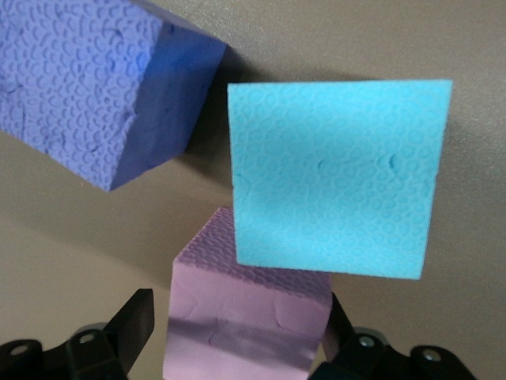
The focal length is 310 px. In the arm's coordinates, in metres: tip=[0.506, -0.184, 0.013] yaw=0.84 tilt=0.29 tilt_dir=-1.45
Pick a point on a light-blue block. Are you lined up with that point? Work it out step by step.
Light-blue block: at (336, 160)
Where the gripper would land: (236, 309)
Error right in the picture ≈ 0.044 m
Error up in the picture ≈ 0.090 m
Picture right, in the arm's axes = (cos(yaw), sin(yaw)) = (cos(0.84), sin(0.84)) = (0.667, 0.745)
Picture up, in the arm's axes = (-sin(yaw), cos(yaw)) = (-0.745, 0.667)
Move = error right · picture right + error up · picture up = 0.044 · (0.667, 0.745) + 0.090 · (-0.745, 0.667) = (-0.038, 0.093) m
New position = tip + move = (0.506, -0.184) + (-0.038, 0.093) = (0.468, -0.091) m
Length of the move = √((-0.038)² + 0.093²) = 0.100 m
Lined up (within 0.02 m)? 0.100 ≥ 0.02, so no
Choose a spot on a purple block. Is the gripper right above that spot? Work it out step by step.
Purple block: at (245, 322)
Where the gripper would land: (236, 309)
Error right in the picture ≈ 0.015 m
Error up in the picture ≈ 0.027 m, ignoring height (the point only appears below the landing spot because of the viewpoint)
Picture right, in the arm's axes = (cos(yaw), sin(yaw)) = (cos(0.84), sin(0.84)) = (0.667, 0.745)
Picture up, in the arm's axes = (-sin(yaw), cos(yaw)) = (-0.745, 0.667)
Move = error right · picture right + error up · picture up = 0.015 · (0.667, 0.745) + 0.027 · (-0.745, 0.667) = (-0.010, 0.029) m
New position = tip + move = (0.506, -0.184) + (-0.010, 0.029) = (0.496, -0.155) m
Length of the move = √((-0.010)² + 0.029²) = 0.031 m
Lined up (within 0.02 m)? 0.031 ≥ 0.02, so no
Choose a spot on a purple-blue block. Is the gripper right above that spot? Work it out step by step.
Purple-blue block: at (106, 81)
Where the gripper would land: (236, 309)
Error right in the picture ≈ -0.026 m
Error up in the picture ≈ 0.114 m
Picture right, in the arm's axes = (cos(yaw), sin(yaw)) = (cos(0.84), sin(0.84)) = (0.667, 0.745)
Picture up, in the arm's axes = (-sin(yaw), cos(yaw)) = (-0.745, 0.667)
Move = error right · picture right + error up · picture up = -0.026 · (0.667, 0.745) + 0.114 · (-0.745, 0.667) = (-0.102, 0.057) m
New position = tip + move = (0.506, -0.184) + (-0.102, 0.057) = (0.404, -0.127) m
Length of the move = √((-0.102)² + 0.057²) = 0.117 m
Lined up (within 0.02 m)? 0.117 ≥ 0.02, so no
